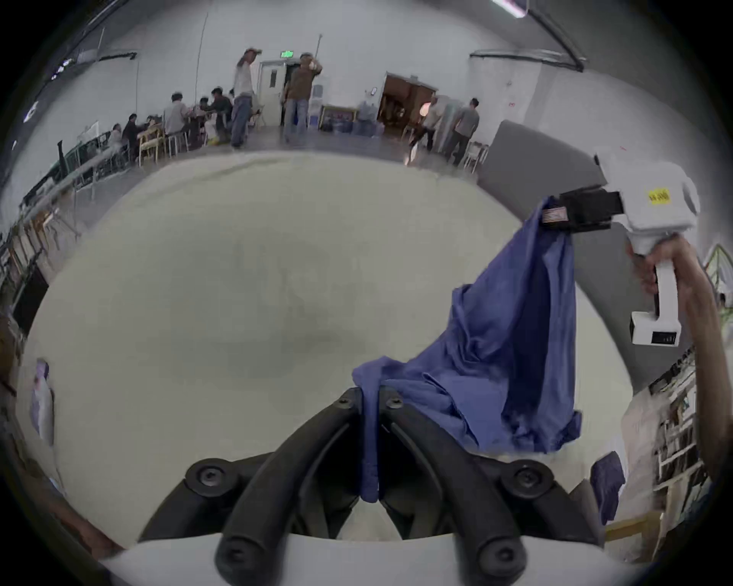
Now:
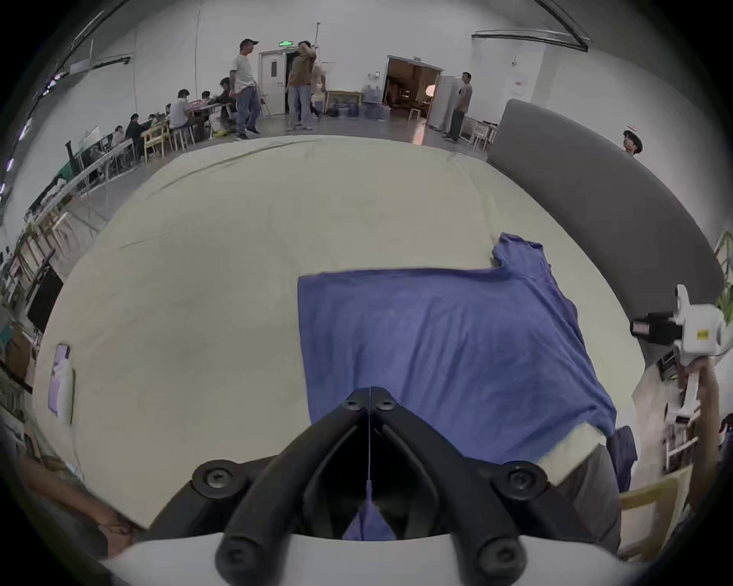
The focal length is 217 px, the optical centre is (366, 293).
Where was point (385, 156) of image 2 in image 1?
[373, 176]
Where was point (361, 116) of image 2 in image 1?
[355, 133]
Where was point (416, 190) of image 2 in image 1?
[404, 215]
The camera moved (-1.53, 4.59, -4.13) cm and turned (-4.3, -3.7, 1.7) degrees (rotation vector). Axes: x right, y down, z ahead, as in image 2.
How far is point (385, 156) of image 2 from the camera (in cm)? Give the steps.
Match in image 1: (373, 176)
Lens distortion: too large to triangulate
Estimated depth: about 79.8 cm
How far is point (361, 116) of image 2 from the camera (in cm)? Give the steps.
Match in image 1: (355, 133)
Lens distortion: too large to triangulate
Estimated depth: about 449.0 cm
